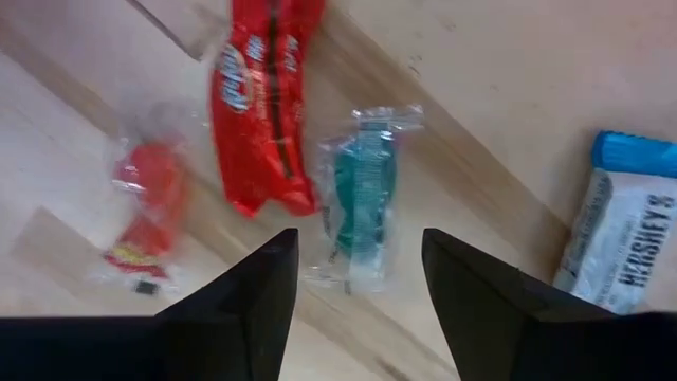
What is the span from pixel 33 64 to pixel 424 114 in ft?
0.453

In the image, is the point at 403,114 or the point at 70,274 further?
the point at 70,274

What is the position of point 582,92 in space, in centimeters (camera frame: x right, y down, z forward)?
(7.9, -3.1, 11.0)

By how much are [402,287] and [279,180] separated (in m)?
0.066

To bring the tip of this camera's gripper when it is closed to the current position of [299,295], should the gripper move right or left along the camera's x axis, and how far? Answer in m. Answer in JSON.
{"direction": "left", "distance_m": 0.026}

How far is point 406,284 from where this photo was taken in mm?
135

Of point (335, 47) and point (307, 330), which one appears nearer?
point (335, 47)

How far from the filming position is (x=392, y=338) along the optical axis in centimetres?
14.2

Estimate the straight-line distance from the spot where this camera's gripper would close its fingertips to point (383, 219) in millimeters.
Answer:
15

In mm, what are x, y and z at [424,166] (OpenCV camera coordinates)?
(31, -7, 121)

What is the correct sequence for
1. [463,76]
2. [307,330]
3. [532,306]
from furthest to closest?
[307,330], [463,76], [532,306]

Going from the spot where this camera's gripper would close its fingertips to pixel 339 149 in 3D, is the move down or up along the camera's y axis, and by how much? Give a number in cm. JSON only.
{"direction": "up", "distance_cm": 3.1}

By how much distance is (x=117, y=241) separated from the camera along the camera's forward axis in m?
0.129

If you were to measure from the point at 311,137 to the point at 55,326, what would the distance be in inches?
3.70

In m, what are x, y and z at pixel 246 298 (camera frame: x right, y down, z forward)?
(-0.016, 0.020, 0.062)

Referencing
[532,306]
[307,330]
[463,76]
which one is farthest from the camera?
[307,330]

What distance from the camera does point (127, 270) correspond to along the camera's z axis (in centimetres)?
12.9

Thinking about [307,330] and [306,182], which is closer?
[306,182]

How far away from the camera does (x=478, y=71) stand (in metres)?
0.111

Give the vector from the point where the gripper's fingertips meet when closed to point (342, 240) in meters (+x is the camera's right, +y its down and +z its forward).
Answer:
(-0.009, 0.001, 0.015)

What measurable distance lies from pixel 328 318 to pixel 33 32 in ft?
0.489

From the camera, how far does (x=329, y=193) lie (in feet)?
0.396

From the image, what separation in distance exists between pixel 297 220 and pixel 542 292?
0.084m

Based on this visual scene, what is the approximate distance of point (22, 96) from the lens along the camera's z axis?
0.124m

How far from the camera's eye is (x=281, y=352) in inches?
3.31

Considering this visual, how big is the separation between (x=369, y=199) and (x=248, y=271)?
2.16 inches

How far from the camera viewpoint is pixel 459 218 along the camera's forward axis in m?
0.125
